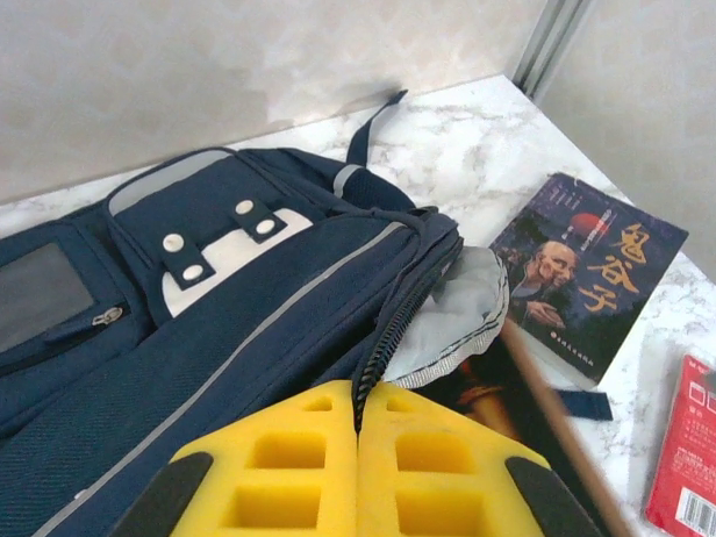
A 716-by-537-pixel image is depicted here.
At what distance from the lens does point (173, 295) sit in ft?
1.067

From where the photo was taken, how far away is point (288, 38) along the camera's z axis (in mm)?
430

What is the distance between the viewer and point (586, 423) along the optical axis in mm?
383

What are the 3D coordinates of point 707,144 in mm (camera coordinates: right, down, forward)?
(376, -133, 487)

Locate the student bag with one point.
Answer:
(217, 338)

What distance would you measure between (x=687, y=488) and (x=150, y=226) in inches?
18.56

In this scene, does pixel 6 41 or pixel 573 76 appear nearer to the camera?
pixel 6 41

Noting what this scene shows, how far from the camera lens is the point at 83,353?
30.9cm

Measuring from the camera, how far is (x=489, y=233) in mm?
477

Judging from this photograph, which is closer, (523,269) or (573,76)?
(523,269)

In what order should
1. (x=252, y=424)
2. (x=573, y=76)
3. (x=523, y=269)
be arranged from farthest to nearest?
(x=573, y=76) > (x=523, y=269) > (x=252, y=424)

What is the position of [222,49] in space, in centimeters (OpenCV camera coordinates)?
(-12.3, -19.9, 40.7)

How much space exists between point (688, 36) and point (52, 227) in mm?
631

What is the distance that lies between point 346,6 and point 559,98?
1.159ft

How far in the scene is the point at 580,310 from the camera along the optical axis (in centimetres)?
42.1

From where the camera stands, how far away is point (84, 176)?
1.454 feet

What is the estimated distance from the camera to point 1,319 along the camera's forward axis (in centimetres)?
31.1

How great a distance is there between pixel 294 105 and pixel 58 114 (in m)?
0.226
